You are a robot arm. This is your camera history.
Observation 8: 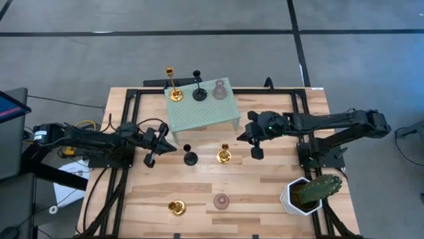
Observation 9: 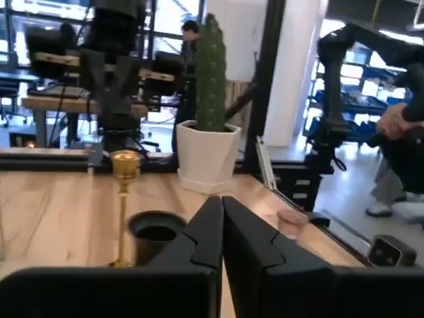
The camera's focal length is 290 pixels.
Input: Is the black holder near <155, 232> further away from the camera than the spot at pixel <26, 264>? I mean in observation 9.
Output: Nope
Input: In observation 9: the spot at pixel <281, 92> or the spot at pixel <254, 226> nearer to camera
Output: That's the spot at pixel <254, 226>.
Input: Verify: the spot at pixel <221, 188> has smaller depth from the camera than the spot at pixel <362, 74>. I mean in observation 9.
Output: Yep
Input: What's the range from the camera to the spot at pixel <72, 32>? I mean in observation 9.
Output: Depth: 0.361 meters.
